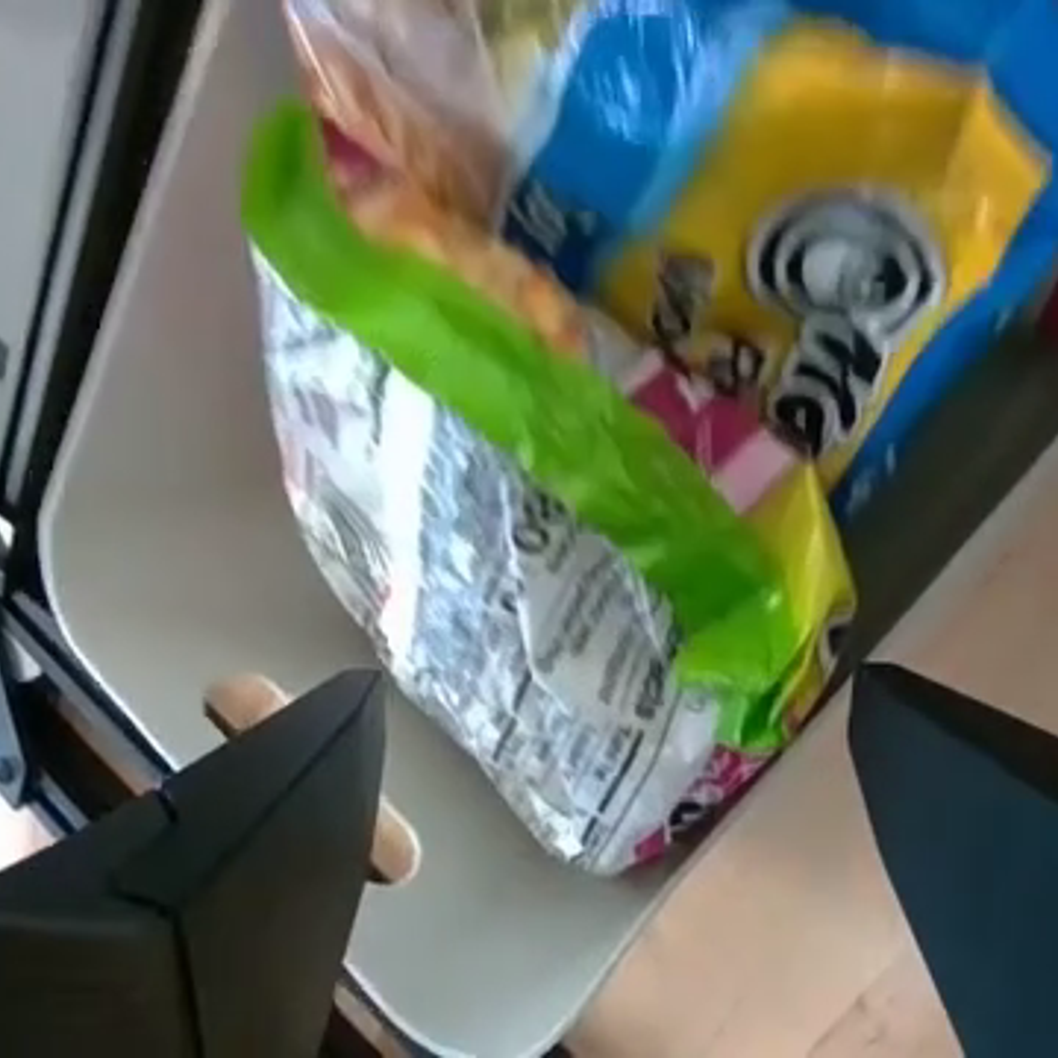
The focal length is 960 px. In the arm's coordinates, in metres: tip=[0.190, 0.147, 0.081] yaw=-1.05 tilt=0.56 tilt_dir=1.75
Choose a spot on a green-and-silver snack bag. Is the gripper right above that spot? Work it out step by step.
Green-and-silver snack bag: pixel (524, 559)
Spot straight below the gripper: (660, 676)
Error right in the picture ≈ -0.018 m
Error up in the picture ≈ 0.014 m
Picture right, in the arm's axes = (cos(yaw), sin(yaw)) = (cos(-1.05), sin(-1.05)) = (0.498, -0.867)
Picture up, in the arm's axes = (-sin(yaw), cos(yaw)) = (0.867, 0.498)
Move = error right × picture right + error up × picture up = -0.018 × (0.498, -0.867) + 0.014 × (0.867, 0.498) = (0.003, 0.023) m
Target = tip + move = (0.190, 0.147) + (0.003, 0.023) = (0.193, 0.170) m
Length of the move = √(0.003² + 0.023²) = 0.023 m
Lined up (within 0.02 m)? 0.023 ≥ 0.02, so no
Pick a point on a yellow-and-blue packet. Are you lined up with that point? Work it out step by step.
Yellow-and-blue packet: pixel (818, 204)
Spot straight below the gripper: (660, 676)
Error right in the picture ≈ 0.016 m
Error up in the picture ≈ 0.056 m
Picture right, in the arm's axes = (cos(yaw), sin(yaw)) = (cos(-1.05), sin(-1.05)) = (0.498, -0.867)
Picture up, in the arm's axes = (-sin(yaw), cos(yaw)) = (0.867, 0.498)
Move = error right × picture right + error up × picture up = 0.016 × (0.498, -0.867) + 0.056 × (0.867, 0.498) = (0.057, 0.014) m
Target = tip + move = (0.190, 0.147) + (0.057, 0.014) = (0.247, 0.161) m
Length of the move = √(0.057² + 0.014²) = 0.059 m
Lined up (within 0.02 m)? 0.059 ≥ 0.02, so no
